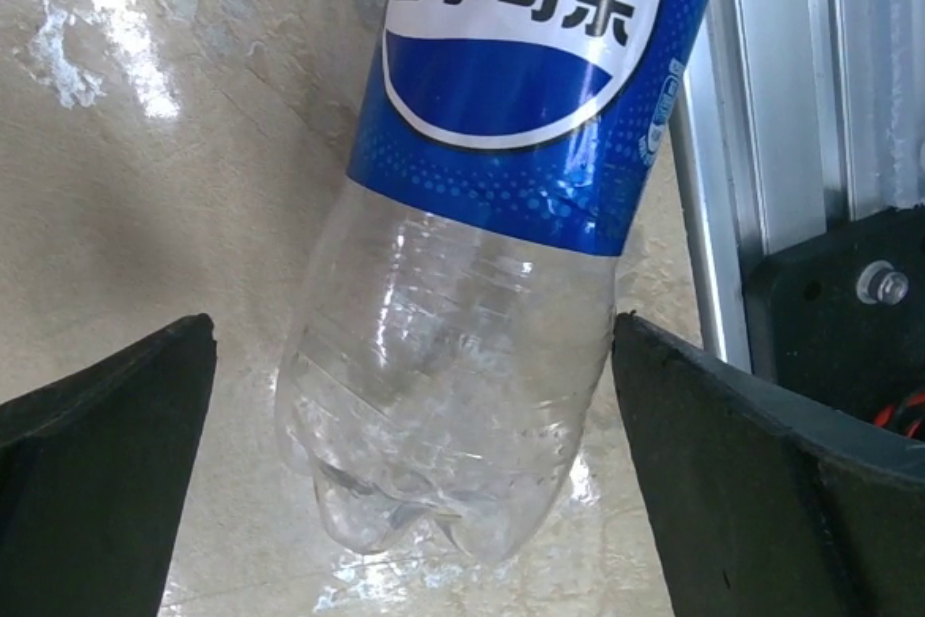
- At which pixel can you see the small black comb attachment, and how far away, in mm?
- No small black comb attachment visible
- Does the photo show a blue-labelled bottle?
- Yes
